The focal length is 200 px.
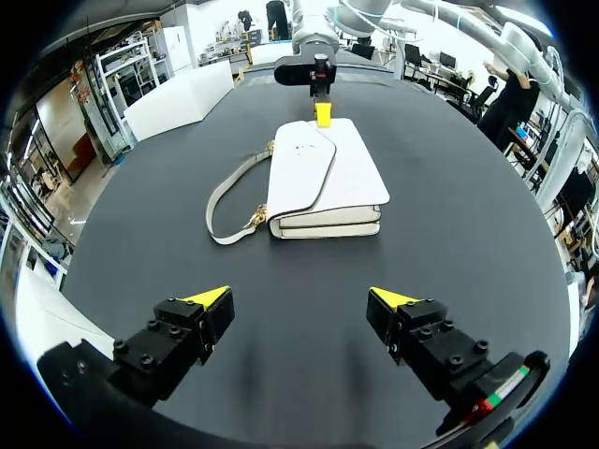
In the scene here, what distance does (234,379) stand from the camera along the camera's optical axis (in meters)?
0.151

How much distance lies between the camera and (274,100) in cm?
54.8

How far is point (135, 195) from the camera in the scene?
13.13 inches

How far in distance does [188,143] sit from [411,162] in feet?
1.719

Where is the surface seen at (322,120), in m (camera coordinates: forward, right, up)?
(0.300, 0.039, 0.173)

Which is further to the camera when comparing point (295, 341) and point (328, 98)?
point (328, 98)

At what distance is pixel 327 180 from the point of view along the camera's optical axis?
0.229 metres

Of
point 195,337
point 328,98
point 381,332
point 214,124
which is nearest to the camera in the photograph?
point 195,337

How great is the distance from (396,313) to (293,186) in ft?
0.598

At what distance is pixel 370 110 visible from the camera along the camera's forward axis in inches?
18.59

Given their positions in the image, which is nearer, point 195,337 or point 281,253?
point 195,337

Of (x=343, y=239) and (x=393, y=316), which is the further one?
(x=343, y=239)

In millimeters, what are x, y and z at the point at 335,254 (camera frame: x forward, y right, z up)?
(232, 43, -38)

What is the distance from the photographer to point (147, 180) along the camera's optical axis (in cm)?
35.9

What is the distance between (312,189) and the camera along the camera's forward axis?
0.220 m

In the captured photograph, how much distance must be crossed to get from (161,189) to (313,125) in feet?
1.055

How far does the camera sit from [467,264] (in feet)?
0.667

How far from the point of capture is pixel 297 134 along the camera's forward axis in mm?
298

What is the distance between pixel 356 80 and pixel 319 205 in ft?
2.639

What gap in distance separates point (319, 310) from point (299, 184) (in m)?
0.143

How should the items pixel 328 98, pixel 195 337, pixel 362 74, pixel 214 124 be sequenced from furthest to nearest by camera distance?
pixel 362 74 > pixel 214 124 > pixel 328 98 > pixel 195 337

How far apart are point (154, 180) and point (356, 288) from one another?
0.449 meters

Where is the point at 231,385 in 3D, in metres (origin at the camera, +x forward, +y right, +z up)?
(0.146, -0.071, -0.170)
